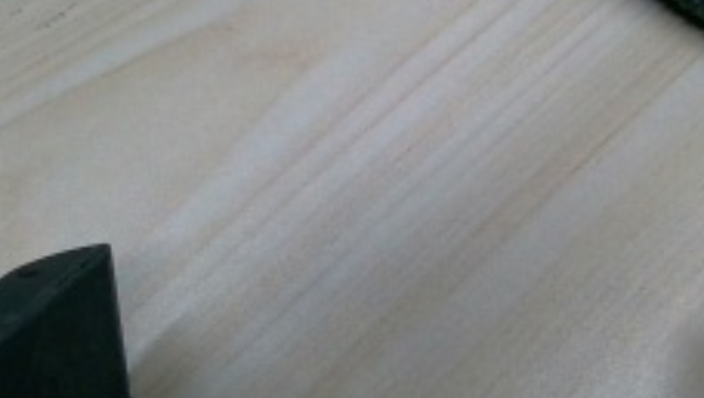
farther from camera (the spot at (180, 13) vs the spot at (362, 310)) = the spot at (180, 13)
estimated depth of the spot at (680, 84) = 0.118 metres
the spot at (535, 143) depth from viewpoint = 0.113 metres
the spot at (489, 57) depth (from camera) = 0.122 metres
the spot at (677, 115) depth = 0.114 metres
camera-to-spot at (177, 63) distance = 0.125 metres
